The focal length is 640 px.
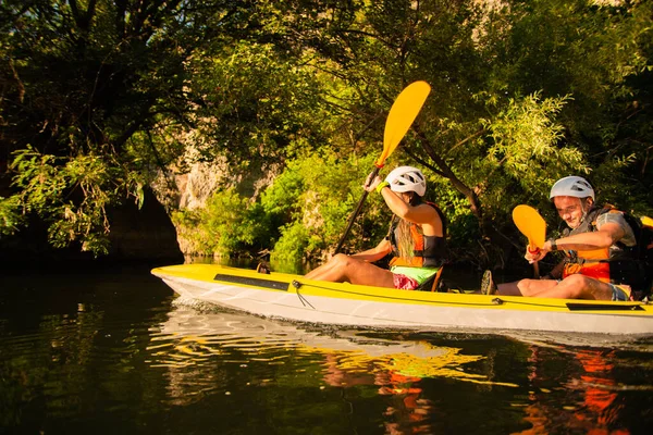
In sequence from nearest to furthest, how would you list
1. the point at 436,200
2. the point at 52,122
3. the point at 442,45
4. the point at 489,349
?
the point at 489,349 < the point at 52,122 < the point at 442,45 < the point at 436,200

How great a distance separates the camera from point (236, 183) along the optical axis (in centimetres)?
2322

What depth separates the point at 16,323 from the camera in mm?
5660

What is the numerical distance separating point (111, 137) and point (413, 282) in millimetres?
7262

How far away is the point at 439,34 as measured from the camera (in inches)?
451

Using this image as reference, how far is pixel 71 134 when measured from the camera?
9.38 metres

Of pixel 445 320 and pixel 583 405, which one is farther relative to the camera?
pixel 445 320

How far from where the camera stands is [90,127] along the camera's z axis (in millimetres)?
9586

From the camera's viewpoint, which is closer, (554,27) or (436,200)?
(554,27)

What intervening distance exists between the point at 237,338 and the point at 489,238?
9.58 m

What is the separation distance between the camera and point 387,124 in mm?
7039

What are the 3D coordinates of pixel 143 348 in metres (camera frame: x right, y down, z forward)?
(-1.31, 0.94, 4.59)

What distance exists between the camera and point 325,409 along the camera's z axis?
3180 mm

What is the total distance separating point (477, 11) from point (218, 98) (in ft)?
17.5

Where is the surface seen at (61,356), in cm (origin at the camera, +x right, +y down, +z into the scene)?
(-180, 94, 435)

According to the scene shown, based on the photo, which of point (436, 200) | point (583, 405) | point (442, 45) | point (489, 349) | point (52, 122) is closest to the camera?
point (583, 405)

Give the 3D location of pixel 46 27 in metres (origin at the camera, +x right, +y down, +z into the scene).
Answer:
(-3.95, -2.68, 9.04)

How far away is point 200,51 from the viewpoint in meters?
10.2

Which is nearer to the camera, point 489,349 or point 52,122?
point 489,349

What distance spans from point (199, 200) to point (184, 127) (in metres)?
14.2

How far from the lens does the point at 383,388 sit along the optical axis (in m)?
3.55

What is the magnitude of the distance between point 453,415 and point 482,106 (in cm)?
957

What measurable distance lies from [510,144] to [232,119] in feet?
15.6
